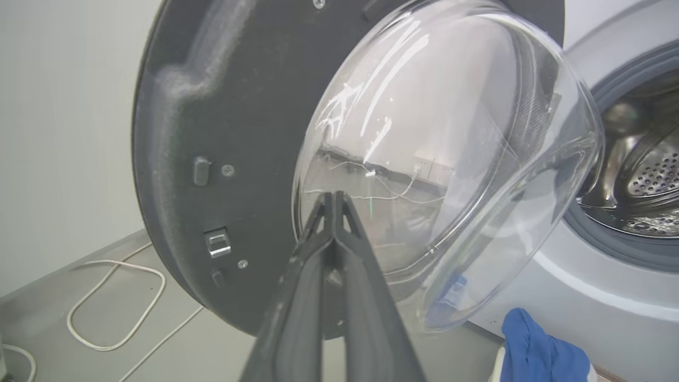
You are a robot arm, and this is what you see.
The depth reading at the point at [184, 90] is 10.6 centimeters.
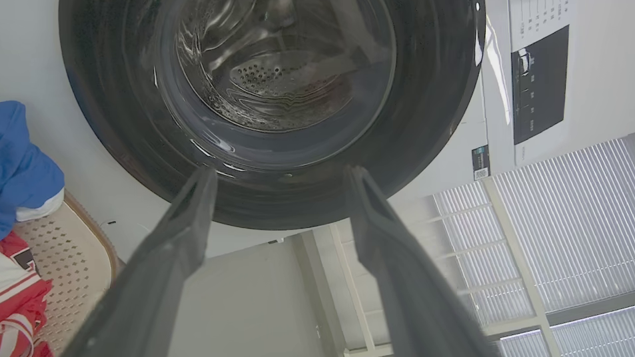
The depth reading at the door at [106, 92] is 38.5 centimeters.
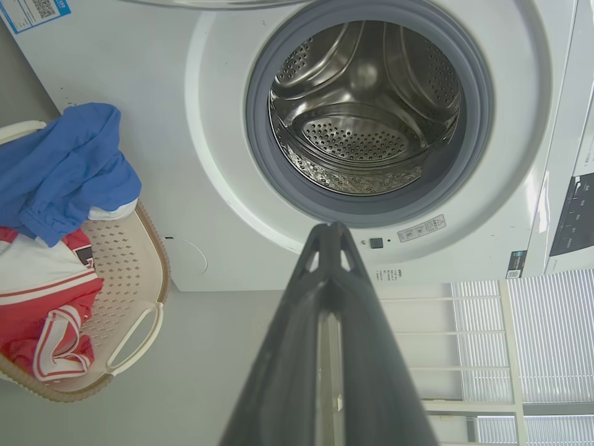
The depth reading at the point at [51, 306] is 40.8 centimeters.
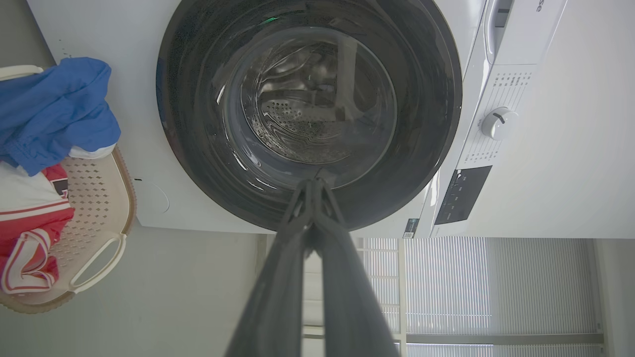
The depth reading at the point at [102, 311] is 56.5 centimeters.
